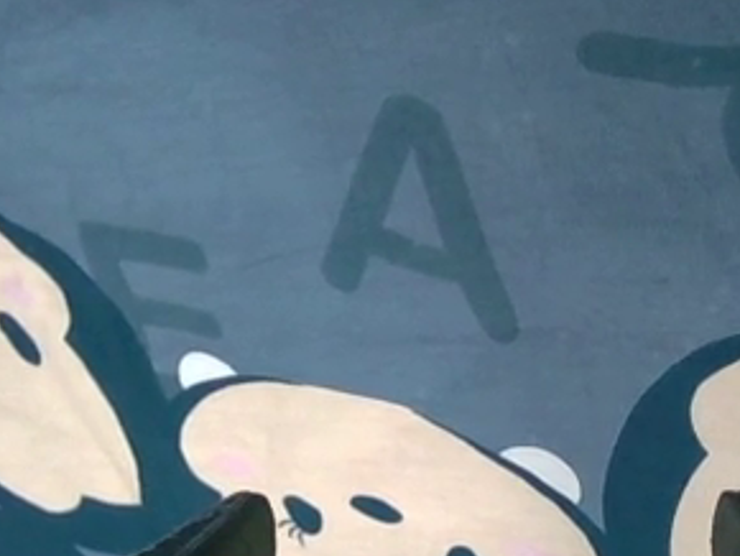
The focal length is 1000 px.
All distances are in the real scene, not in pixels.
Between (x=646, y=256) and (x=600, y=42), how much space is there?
45mm

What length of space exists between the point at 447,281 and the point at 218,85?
0.068 metres

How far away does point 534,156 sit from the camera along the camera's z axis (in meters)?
0.204

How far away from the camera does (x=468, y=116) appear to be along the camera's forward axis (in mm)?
207

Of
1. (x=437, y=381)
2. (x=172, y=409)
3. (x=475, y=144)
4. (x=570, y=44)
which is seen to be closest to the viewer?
(x=570, y=44)

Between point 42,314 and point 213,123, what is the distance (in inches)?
4.37

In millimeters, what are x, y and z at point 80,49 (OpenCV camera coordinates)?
(-67, -53, 254)

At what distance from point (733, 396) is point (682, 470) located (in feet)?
0.089

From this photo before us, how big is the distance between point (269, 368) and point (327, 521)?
0.058 m

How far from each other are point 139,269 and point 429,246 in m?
0.095

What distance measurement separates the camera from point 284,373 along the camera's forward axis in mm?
281

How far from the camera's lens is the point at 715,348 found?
8.03 inches

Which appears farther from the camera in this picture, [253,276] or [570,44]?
[253,276]

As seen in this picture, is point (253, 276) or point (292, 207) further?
point (253, 276)

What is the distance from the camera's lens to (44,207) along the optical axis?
0.293 metres

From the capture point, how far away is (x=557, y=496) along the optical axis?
252 mm

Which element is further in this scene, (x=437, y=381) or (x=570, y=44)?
(x=437, y=381)

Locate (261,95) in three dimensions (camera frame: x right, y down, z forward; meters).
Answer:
(-0.023, -0.040, 0.233)

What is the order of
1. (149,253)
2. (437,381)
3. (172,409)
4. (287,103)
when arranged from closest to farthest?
(287,103) → (437,381) → (149,253) → (172,409)

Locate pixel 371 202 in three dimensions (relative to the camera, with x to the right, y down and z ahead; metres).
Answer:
(0.001, -0.017, 0.232)

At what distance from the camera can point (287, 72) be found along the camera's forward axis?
0.740 feet

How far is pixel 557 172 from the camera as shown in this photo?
0.665 feet

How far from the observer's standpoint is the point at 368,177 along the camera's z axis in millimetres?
229
